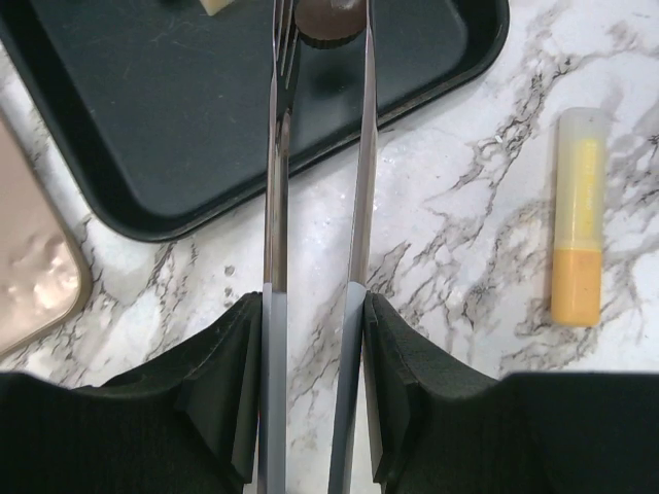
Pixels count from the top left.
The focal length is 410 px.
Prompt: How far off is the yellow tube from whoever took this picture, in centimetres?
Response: Roughly 21.3 centimeters

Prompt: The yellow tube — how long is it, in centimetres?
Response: Roughly 11.8 centimeters

